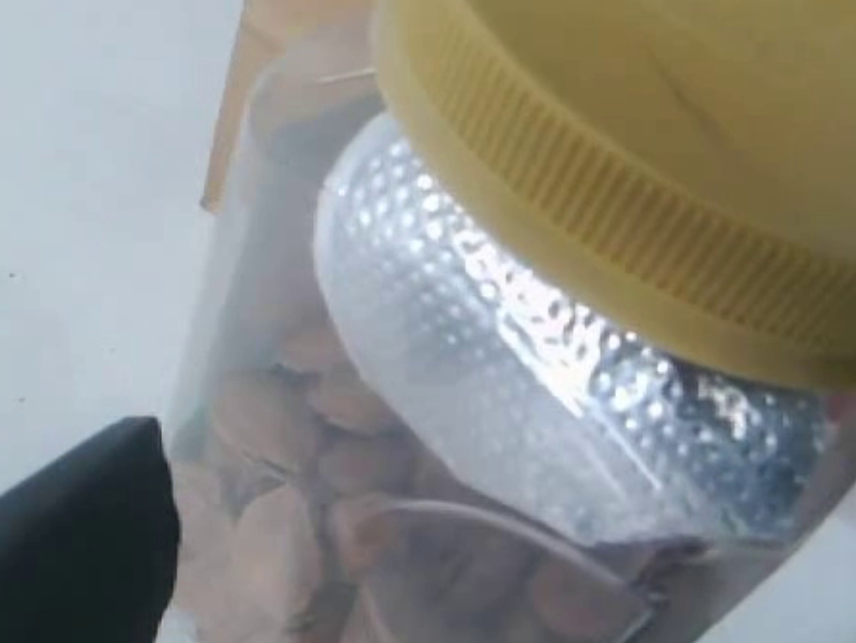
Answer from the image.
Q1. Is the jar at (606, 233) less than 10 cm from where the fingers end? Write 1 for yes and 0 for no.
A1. 1

